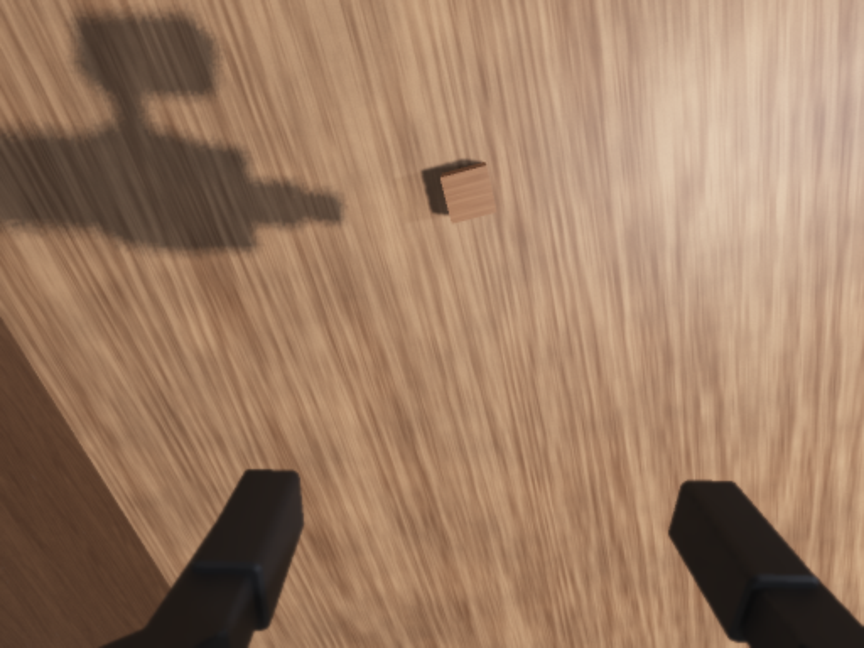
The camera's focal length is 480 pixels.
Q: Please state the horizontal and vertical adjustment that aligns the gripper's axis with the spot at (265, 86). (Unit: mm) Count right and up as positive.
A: (-99, 79)
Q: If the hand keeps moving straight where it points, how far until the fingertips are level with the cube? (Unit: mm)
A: 190
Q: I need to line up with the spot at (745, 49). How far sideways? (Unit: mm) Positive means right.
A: 142
